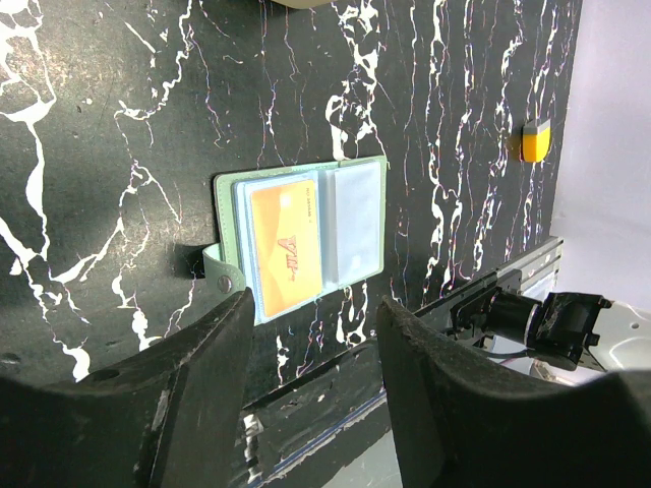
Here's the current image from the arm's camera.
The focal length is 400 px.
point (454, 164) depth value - 424 mm
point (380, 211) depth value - 339 mm
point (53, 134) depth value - 178 mm
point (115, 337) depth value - 215 mm
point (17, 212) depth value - 175 mm
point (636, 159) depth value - 623 mm
